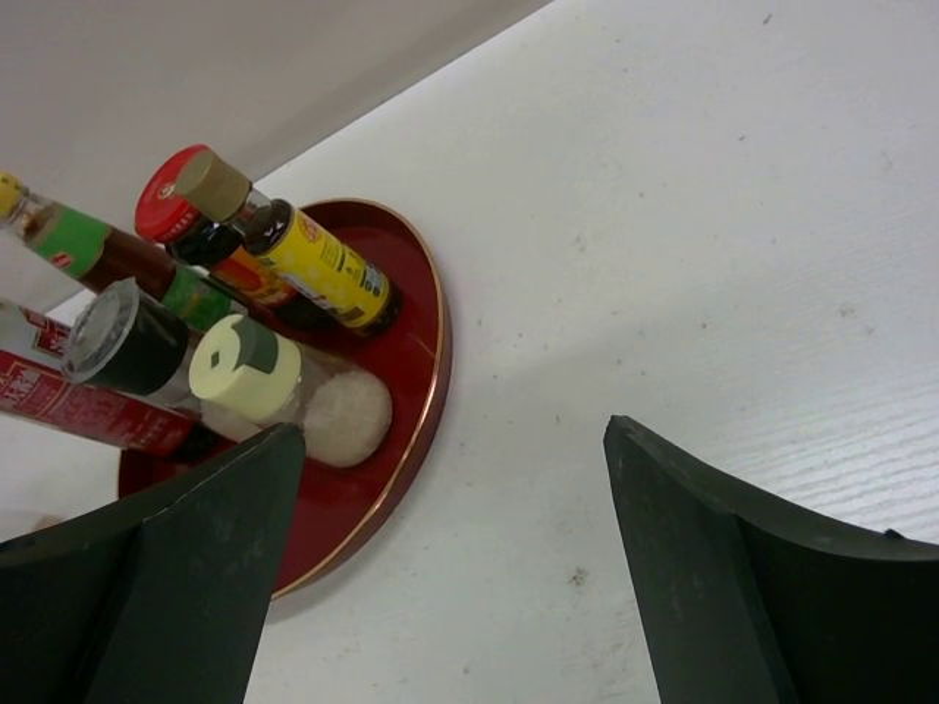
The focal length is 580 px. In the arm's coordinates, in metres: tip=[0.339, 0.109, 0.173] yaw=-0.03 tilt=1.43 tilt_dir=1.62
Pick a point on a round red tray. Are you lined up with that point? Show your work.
Round red tray: at (344, 505)
Spot straight below the gripper: (631, 544)
Error right in the picture ~ -0.165 m
Error up in the picture ~ 0.040 m
Picture right, in the arm's axes = (cos(yaw), sin(yaw)) = (cos(-0.03), sin(-0.03)) = (1.000, -0.030)
Picture up, in the arm's axes = (-sin(yaw), cos(yaw)) = (0.030, 1.000)
Move = error right * picture right + error up * picture up = -0.165 * (1.000, -0.030) + 0.040 * (0.030, 1.000) = (-0.164, 0.045) m
New position = tip + move = (0.339, 0.109) + (-0.164, 0.045) = (0.175, 0.154) m
Length of the move = sqrt((-0.164)**2 + 0.045**2) = 0.170 m
Lined up (within 0.02 m)? 0.170 >= 0.02, so no
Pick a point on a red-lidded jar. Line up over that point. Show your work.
Red-lidded jar: at (167, 220)
Spot straight below the gripper: (631, 544)
Error right in the picture ~ -0.189 m
Error up in the picture ~ 0.169 m
Picture right, in the arm's axes = (cos(yaw), sin(yaw)) = (cos(-0.03), sin(-0.03)) = (1.000, -0.030)
Picture up, in the arm's axes = (-sin(yaw), cos(yaw)) = (0.030, 1.000)
Move = error right * picture right + error up * picture up = -0.189 * (1.000, -0.030) + 0.169 * (0.030, 1.000) = (-0.184, 0.175) m
New position = tip + move = (0.339, 0.109) + (-0.184, 0.175) = (0.155, 0.284) m
Length of the move = sqrt((-0.184)**2 + 0.175**2) = 0.254 m
Already lined up (within 0.02 m)? 0.254 >= 0.02, so no
